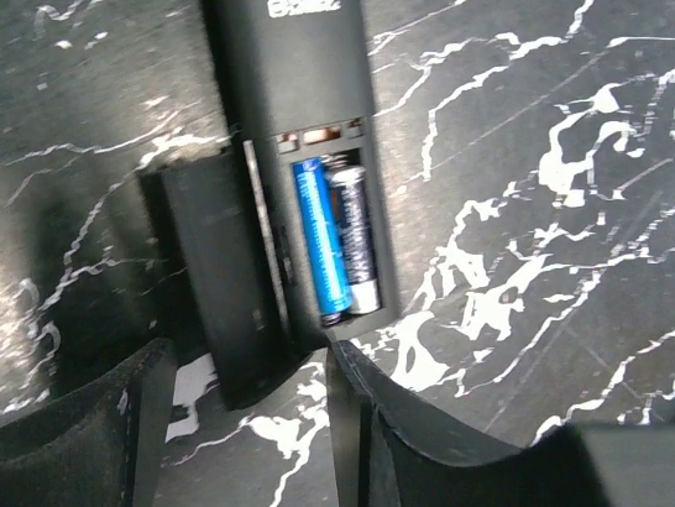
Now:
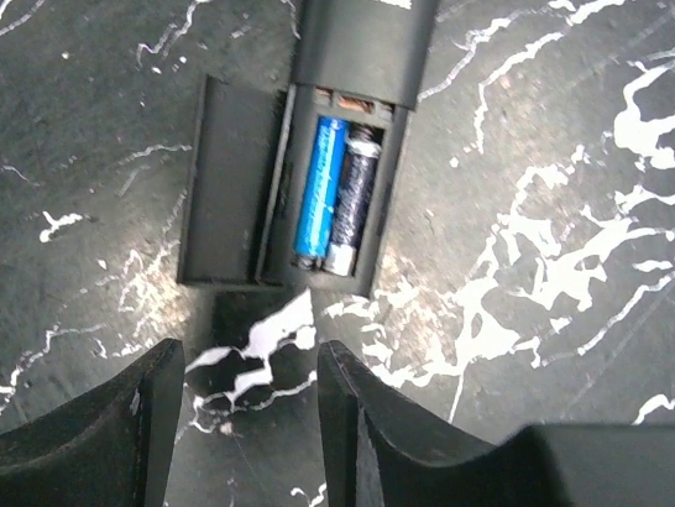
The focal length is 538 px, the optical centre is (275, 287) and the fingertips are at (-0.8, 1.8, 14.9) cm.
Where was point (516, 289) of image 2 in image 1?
[447, 322]
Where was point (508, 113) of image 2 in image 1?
[454, 141]
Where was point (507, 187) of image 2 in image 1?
[447, 219]
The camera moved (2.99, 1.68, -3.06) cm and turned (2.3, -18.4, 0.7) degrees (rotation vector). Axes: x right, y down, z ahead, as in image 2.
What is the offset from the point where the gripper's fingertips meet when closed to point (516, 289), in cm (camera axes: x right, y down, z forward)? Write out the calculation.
Match in image 1: (447, 322)
Lens distortion: small
With the camera's turn undone = (447, 322) rotated by (-2.3, 18.4, -0.7) degrees = (670, 349)
Parallax in x = 670 - 516 = 154 px
Pixels from centre = 670 - 275 = 395 px
Depth = (focal length * move right - pixels from centre * move ahead) / parallax = (538 * 2.99 - 395 * (-3.06)) / 154 = (1608.62 - (-1208.7)) / 154 = 2817.32 / 154 = 18.3 cm
Right of the camera = (x - centre x) * depth / focal length = (516 - 275) * 18.3 / 538 = 8.2 cm
Down from the camera = (y - centre y) * depth / focal length = (289 - 287) * 18.3 / 538 = 0.1 cm
From the fingertips = (right, down, depth) - fingertips = (8.2, 0.1, 18.3) - (-0.8, 1.8, 14.9) = (9.0, -1.7, 3.4) cm
Between the fingers? no
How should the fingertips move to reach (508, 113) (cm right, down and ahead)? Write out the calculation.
Match in image 1: (454, 141)
Lens distortion: small
With the camera's turn undone = (454, 141) rotated by (-2.3, 18.4, -0.7) degrees = (672, 136)
Parallax in x = 672 - 508 = 164 px
Pixels from centre = 672 - 275 = 397 px
Depth = (focal length * move right - pixels from centre * move ahead) / parallax = (538 * 2.99 - 397 * (-3.06)) / 164 = (1608.62 - (-1214.82)) / 164 = 2823.44 / 164 = 17.2 cm
Right of the camera = (x - centre x) * depth / focal length = (508 - 275) * 17.2 / 538 = 7.4 cm
Down from the camera = (y - centre y) * depth / focal length = (113 - 287) * 17.2 / 538 = -5.6 cm
From the fingertips = (right, down, depth) - fingertips = (7.4, -5.6, 17.2) - (-0.8, 1.8, 14.9) = (8.2, -7.4, 2.3) cm
Between the fingers? no
